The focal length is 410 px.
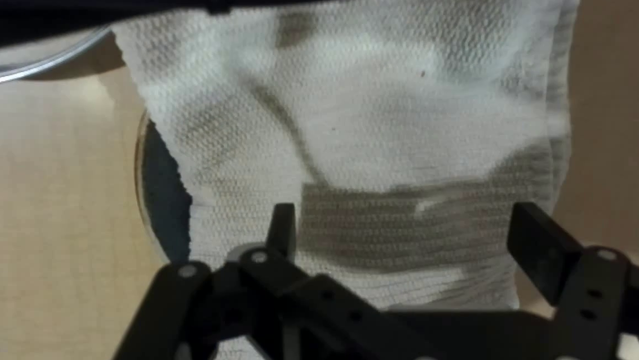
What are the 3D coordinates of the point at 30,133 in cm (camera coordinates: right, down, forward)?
(-13.5, -2.2, 19.3)

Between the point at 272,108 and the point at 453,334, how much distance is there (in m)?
0.121

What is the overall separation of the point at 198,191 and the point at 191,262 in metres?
0.085

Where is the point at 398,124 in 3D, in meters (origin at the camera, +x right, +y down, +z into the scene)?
(0.033, -0.023, 0.168)

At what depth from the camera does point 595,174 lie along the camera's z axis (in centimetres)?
25.2

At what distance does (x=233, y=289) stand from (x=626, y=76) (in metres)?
0.251

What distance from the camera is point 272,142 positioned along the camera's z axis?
18.3cm

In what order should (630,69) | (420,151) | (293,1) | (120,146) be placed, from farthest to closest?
(630,69) → (120,146) → (420,151) → (293,1)

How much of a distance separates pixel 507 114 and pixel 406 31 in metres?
0.059

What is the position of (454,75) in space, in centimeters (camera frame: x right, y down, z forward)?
(5.5, -4.2, 16.3)

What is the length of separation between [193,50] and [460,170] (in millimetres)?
118

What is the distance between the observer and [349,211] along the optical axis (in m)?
0.175

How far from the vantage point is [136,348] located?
0.083 m

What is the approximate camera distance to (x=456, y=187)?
0.576 ft

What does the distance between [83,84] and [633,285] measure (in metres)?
0.221

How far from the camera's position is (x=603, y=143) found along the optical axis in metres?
0.245

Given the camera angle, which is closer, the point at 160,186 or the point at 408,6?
the point at 408,6

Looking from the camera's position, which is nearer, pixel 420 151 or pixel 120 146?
pixel 420 151

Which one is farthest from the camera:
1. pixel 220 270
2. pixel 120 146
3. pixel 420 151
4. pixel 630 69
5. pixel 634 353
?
pixel 634 353

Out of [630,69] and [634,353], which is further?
[634,353]

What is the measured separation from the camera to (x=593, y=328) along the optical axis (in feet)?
0.261

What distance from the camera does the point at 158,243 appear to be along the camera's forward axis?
18.6cm

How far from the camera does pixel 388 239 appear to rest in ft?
0.579
